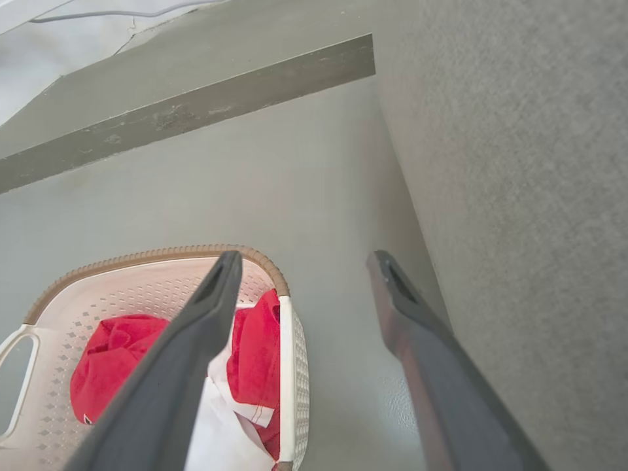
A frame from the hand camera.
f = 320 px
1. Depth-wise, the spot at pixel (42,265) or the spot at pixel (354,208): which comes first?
the spot at pixel (354,208)
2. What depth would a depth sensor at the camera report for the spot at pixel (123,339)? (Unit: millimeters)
328 millimeters
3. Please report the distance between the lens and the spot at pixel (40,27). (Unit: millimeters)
532 millimeters
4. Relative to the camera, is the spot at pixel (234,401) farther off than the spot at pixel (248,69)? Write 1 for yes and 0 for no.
0
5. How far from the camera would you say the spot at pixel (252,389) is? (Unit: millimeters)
285 millimeters
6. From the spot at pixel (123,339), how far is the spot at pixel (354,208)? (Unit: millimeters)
317 millimeters
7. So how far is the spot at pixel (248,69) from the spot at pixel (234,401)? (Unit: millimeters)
501 millimeters
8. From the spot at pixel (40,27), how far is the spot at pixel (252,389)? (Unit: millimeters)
733 millimeters
